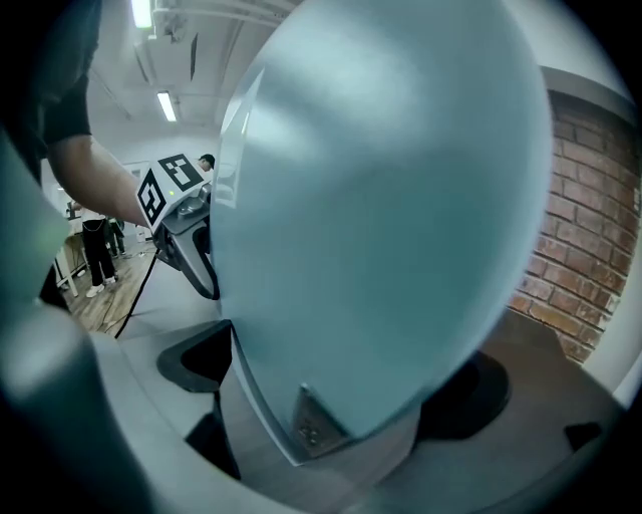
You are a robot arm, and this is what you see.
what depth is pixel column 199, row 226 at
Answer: 151 millimetres
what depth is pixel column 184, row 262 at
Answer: 128 millimetres
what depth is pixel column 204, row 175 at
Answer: 159 millimetres
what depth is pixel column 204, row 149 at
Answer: 2716 millimetres
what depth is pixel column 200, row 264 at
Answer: 135 millimetres
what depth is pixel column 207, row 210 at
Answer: 164 millimetres
